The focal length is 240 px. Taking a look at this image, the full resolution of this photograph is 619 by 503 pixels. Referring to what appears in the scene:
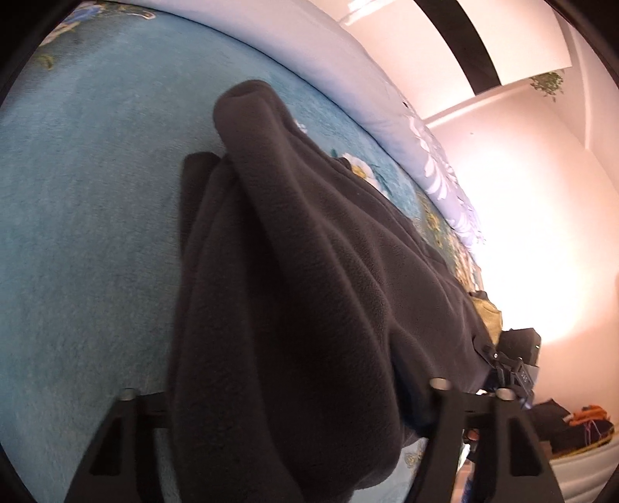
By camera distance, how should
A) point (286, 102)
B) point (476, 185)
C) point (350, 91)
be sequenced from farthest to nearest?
point (476, 185) > point (350, 91) > point (286, 102)

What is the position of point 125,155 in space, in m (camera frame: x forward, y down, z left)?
(0.093, -0.064, 0.108)

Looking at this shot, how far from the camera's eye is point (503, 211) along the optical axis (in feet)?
5.88

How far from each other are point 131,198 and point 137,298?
53mm

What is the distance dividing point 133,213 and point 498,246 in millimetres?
2541

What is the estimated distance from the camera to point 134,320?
0.272ft

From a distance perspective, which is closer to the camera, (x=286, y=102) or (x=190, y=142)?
(x=190, y=142)

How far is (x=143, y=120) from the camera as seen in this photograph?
0.10 m

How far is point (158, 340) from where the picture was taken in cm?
8.9

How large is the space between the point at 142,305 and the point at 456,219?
75.8 cm

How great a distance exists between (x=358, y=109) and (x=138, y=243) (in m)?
0.38

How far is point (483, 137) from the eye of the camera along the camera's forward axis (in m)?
2.09

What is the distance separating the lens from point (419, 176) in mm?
462

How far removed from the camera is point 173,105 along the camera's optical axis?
0.398ft

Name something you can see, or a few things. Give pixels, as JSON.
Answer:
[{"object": "teal flowered bedspread", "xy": [85, 217]}, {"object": "dark grey fleece garment", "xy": [310, 294]}]

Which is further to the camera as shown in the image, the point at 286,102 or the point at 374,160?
the point at 374,160

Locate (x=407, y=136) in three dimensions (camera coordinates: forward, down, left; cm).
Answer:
(39.5, -26.1, -18.9)

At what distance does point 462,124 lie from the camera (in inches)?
92.98
